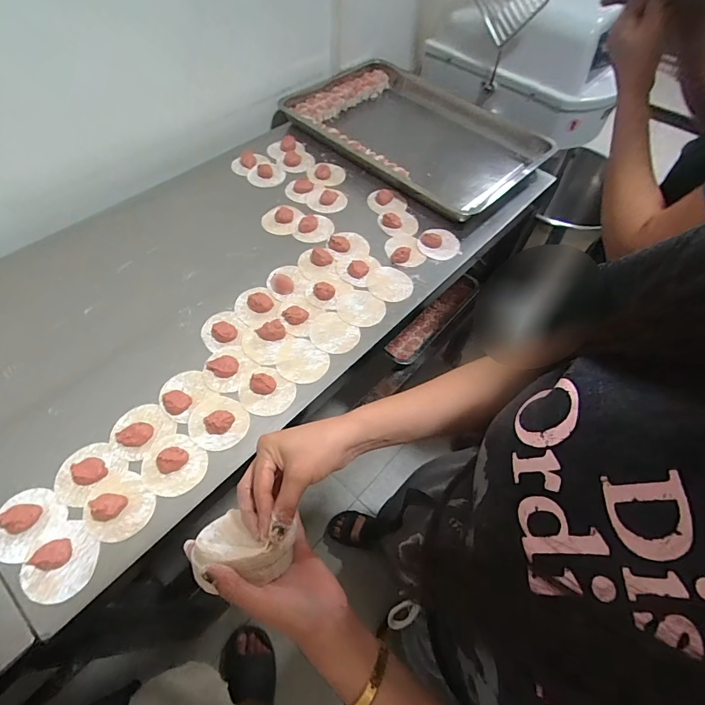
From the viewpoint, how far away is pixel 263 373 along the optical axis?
1.994 feet

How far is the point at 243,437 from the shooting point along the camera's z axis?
0.566 m

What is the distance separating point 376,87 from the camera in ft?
3.582

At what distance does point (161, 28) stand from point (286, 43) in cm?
34.6

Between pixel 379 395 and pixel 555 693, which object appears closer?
pixel 555 693

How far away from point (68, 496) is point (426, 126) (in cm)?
109.6

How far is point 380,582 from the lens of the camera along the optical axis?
118.3cm

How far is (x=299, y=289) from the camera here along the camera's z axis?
2.371 feet

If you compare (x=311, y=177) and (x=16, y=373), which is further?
(x=311, y=177)

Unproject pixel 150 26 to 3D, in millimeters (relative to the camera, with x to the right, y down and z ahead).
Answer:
(-555, -896, 1098)

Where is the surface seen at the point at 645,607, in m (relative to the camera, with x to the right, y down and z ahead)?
(0.115, 0.100, 0.156)

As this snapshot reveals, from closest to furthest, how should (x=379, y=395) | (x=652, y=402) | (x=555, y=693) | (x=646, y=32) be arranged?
(x=555, y=693)
(x=652, y=402)
(x=646, y=32)
(x=379, y=395)

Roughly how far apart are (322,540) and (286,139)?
3.630 feet

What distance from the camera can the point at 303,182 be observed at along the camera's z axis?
87.0 cm

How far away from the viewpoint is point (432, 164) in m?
0.982

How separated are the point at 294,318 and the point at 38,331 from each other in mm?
417

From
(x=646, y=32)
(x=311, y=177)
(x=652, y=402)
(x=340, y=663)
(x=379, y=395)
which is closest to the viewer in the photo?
(x=652, y=402)

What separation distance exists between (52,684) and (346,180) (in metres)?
1.091

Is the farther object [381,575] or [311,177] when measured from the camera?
[381,575]

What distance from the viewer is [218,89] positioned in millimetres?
1241

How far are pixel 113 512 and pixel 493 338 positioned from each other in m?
1.277

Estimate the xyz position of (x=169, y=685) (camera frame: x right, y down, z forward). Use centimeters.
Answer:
(-29.2, 53.3, 63.8)

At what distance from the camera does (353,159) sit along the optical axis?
0.923m
